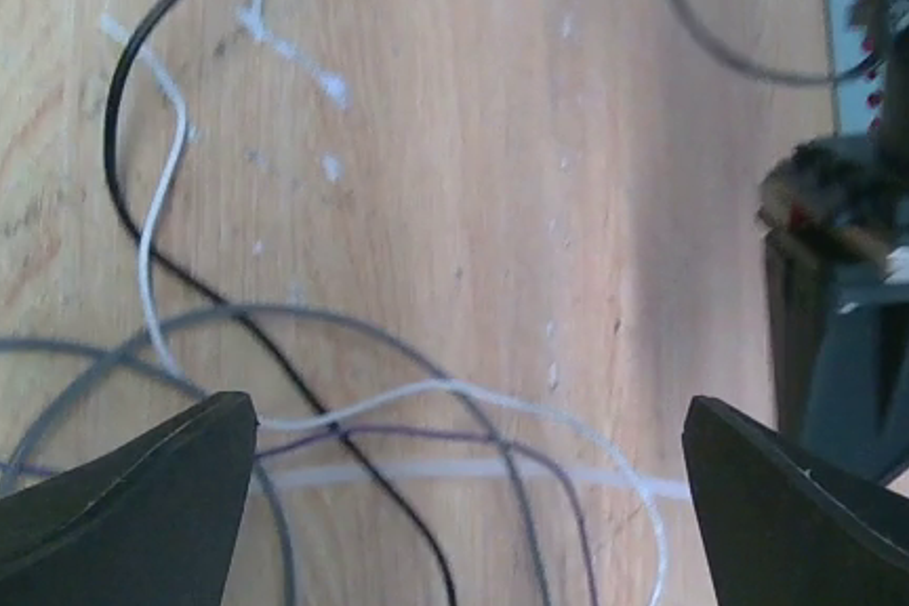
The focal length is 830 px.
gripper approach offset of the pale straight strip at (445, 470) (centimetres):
4.9
